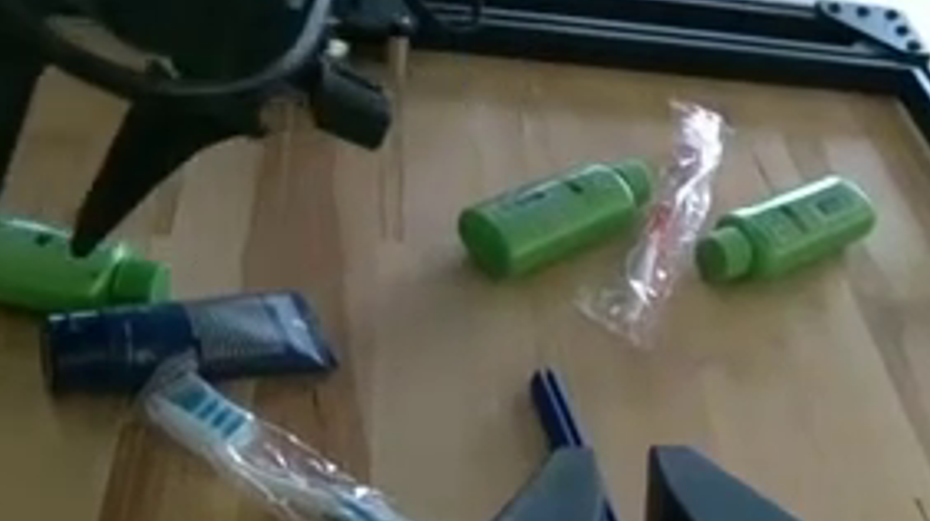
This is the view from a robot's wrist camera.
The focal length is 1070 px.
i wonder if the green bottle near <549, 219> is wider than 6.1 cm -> No
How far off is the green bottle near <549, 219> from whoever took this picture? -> Approx. 47.5 cm
